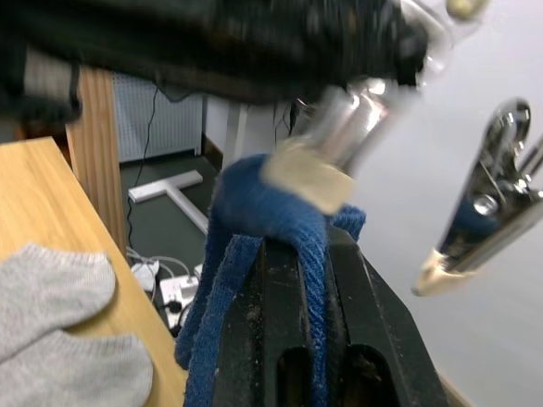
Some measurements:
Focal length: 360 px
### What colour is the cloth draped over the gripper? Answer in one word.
Blue

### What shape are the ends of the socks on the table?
Rounded

### How much more distant from the viewpoint is the spot at pixel x=64, y=181 than the spot at pixel x=45, y=270? Measure in millimeters. Number only.
96

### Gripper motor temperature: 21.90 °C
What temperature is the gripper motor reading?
The gripper motor is reading 21.90 °C.

### Is the camera more than 62 millimeters away from the point seen at x=284, y=213? Answer yes or no.
Yes.

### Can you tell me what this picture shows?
A blue cloth is draped over a dark gripper near silver clips, with two grey socks lying on a wooden table to the left.

### How far off is the spot at pixel x=11, y=283 from whoever took this picture? Measure in millimeters. Number only.
258

### depth of the spot at pixel x=283, y=224
Measure in millimeters. Number only.
78

